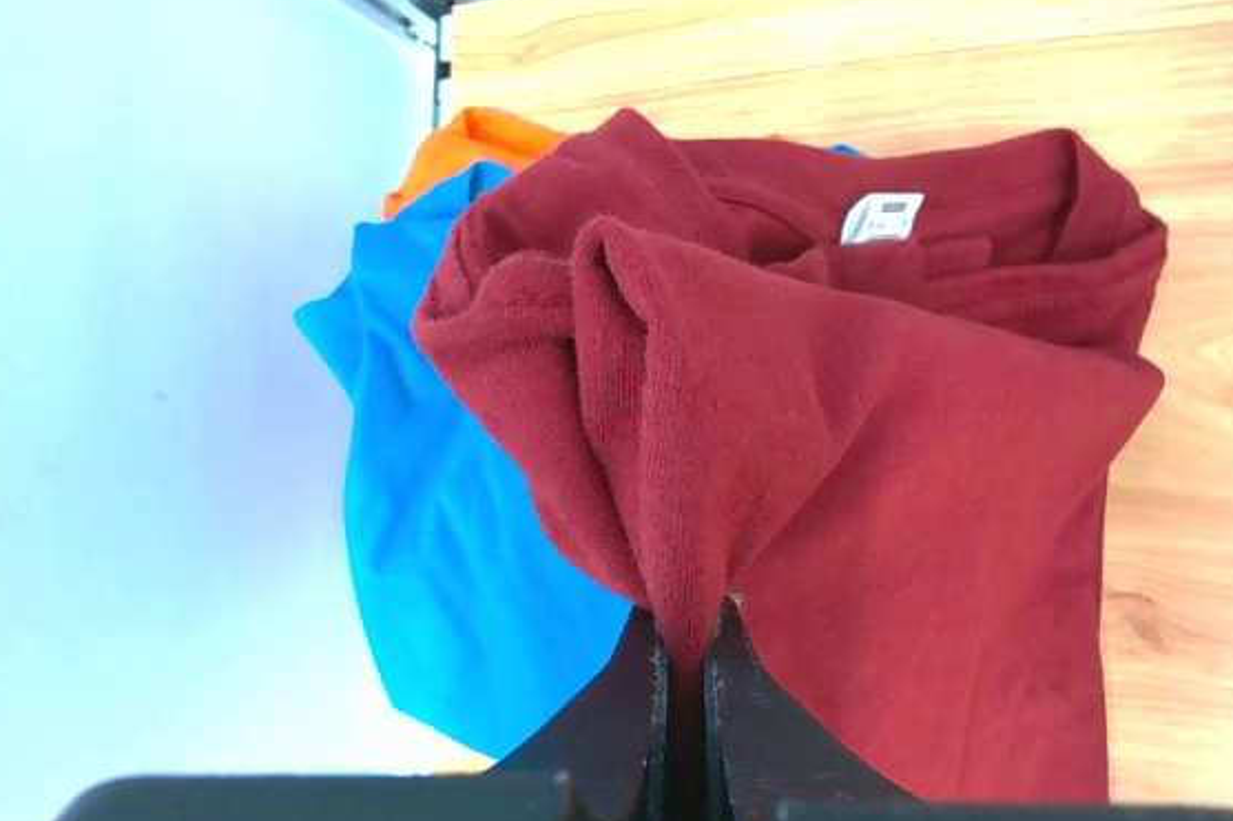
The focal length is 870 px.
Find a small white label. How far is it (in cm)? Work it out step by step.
Position in the image: (882, 217)
Endpoints: (846, 217), (915, 217)
Span in the image = 915 - 846 = 69 px
Physical span ≈ 2.1 cm
Distance from the camera = focal length × physical span / span in the image = 870 × 2.1 / 69 = 26.5 cm
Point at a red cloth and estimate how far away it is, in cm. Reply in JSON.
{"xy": [866, 468], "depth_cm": 17.7}
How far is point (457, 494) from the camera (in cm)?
32.3
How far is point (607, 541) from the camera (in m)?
0.13
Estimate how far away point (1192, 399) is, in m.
0.28
